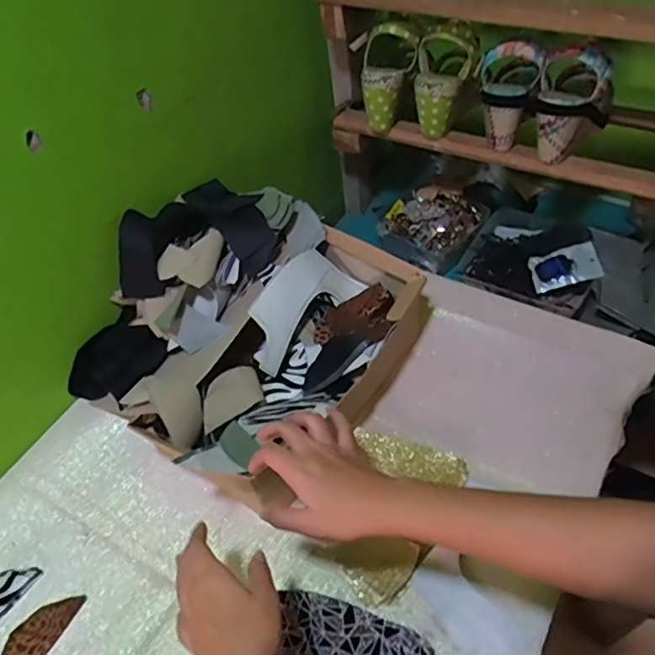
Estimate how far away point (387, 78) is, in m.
0.79
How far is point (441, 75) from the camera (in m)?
0.76
